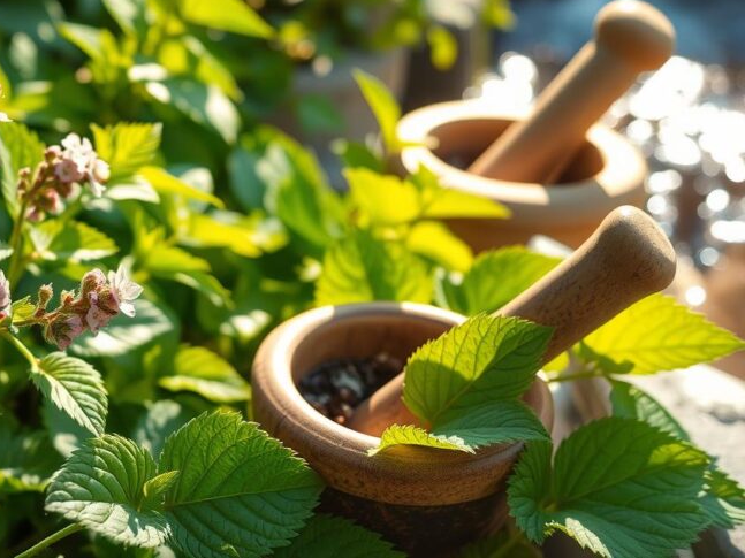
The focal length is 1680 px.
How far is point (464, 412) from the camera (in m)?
0.604
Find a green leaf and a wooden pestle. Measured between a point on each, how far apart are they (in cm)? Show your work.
Green leaf: pixel (470, 429), depth: about 59.1 cm
Wooden pestle: pixel (567, 298), depth: about 60.7 cm
Difference across the image: about 5.9 cm
Depth difference = 60.7 - 59.1 = 1.6 cm
Distance = sqrt(difference across the image^2 + depth difference^2) = sqrt(5.9^2 + 1.6^2) = 6.1 cm
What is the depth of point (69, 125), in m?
0.808
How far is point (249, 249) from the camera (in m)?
0.778
